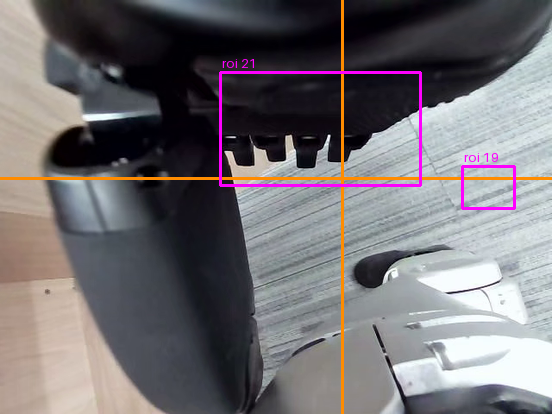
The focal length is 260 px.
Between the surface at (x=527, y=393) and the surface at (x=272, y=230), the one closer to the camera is the surface at (x=527, y=393).
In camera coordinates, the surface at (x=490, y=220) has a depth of five hundred five millimetres.
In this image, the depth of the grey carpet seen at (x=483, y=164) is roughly five hundred twenty millimetres.
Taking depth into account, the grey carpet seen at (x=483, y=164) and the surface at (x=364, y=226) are two hundred sixty millimetres apart.
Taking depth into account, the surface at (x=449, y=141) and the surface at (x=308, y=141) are five hundred sixty-five millimetres apart.
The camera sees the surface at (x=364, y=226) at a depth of five hundred eighty millimetres.
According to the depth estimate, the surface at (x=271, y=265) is six hundred thirty-nine millimetres from the camera.
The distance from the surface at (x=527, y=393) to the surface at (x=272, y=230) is five hundred seventy-seven millimetres.
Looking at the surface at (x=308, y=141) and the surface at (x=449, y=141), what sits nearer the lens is the surface at (x=308, y=141).
